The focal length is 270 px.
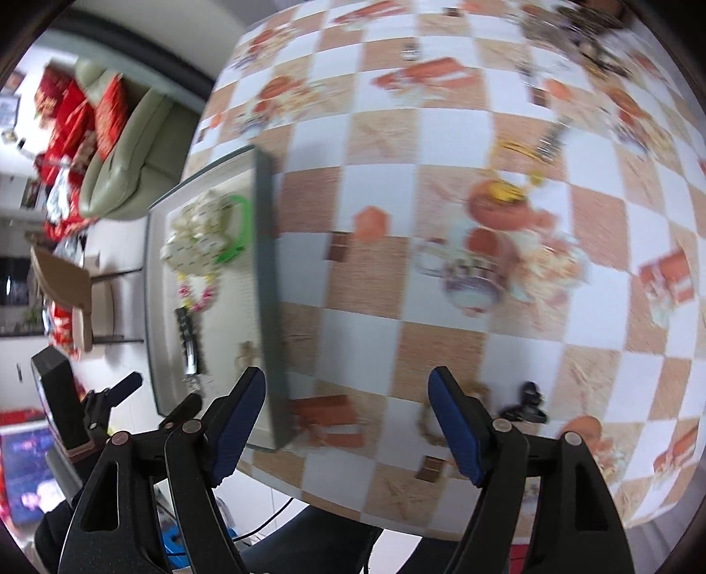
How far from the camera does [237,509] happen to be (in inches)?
42.70

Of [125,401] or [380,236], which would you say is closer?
[380,236]

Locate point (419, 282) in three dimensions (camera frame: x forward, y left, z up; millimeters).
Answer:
(201, -55, 14)

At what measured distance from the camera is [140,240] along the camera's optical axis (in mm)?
1374

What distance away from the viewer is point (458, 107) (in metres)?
0.18

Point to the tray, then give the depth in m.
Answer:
(264, 282), 0.228 m

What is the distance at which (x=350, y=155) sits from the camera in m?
0.22

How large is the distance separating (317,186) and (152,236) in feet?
0.84

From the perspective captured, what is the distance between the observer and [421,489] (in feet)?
0.63

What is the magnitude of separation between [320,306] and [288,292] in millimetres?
35

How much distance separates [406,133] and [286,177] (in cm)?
12.4

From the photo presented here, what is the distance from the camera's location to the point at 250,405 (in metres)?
0.10

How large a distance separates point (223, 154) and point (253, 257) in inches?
7.35

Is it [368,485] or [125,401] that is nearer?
[368,485]

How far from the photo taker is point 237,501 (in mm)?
1075

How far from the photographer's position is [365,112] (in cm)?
21.7

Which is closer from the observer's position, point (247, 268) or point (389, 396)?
point (389, 396)

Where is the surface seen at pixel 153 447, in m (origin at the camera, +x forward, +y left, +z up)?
(0.065, 0.066, -0.050)
